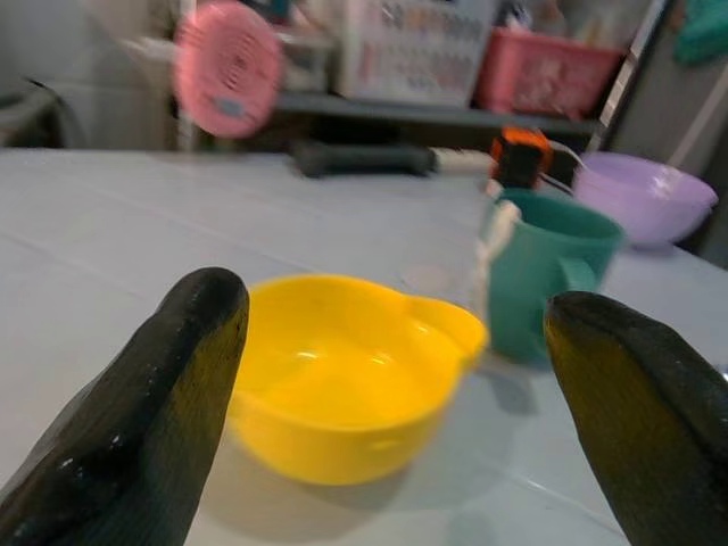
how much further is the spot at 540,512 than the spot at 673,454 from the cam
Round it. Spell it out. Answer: fourteen centimetres
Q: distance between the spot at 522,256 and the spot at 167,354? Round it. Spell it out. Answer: twenty-two centimetres
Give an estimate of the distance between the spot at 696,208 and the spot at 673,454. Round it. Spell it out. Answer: fifty-three centimetres
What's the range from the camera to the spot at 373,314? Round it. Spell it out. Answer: twenty-five centimetres
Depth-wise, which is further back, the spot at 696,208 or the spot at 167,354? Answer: the spot at 696,208
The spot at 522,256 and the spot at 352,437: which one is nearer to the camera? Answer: the spot at 352,437
